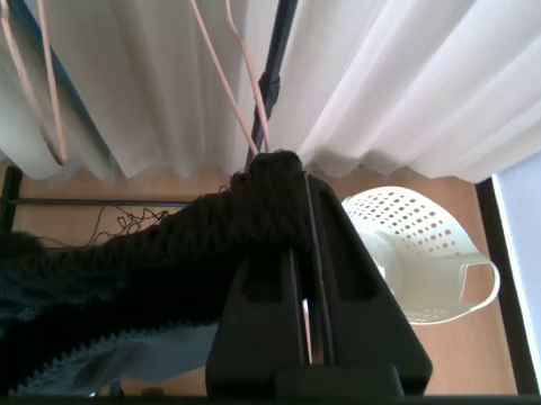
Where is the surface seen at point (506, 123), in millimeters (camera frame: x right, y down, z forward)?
(681, -228, 1050)

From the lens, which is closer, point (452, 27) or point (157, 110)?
point (452, 27)

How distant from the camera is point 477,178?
1.422m

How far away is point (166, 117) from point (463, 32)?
0.677 m

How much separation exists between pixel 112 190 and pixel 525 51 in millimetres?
1234

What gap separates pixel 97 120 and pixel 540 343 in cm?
150.0

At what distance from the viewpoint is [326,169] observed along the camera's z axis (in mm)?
1361

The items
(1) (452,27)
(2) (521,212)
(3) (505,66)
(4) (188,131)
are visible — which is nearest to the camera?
(1) (452,27)

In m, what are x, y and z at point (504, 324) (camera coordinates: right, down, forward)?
(0.853, 0.446, 1.324)

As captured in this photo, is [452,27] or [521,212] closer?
[452,27]

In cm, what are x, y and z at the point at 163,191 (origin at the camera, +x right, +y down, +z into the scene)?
(-37.8, -3.7, 130.7)

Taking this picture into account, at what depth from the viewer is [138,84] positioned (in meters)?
0.881

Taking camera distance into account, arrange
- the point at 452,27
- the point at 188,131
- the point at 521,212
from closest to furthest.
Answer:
the point at 452,27
the point at 188,131
the point at 521,212

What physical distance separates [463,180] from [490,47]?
846 mm

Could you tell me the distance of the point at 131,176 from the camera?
4.131ft

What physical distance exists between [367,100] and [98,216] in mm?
945

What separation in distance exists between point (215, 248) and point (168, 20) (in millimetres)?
698

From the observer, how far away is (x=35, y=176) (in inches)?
47.57

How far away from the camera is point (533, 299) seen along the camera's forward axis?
1214mm

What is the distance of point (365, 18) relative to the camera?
650 mm

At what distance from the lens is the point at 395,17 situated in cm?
67.7

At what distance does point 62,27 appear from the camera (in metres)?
0.641

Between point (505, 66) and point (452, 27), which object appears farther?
point (505, 66)
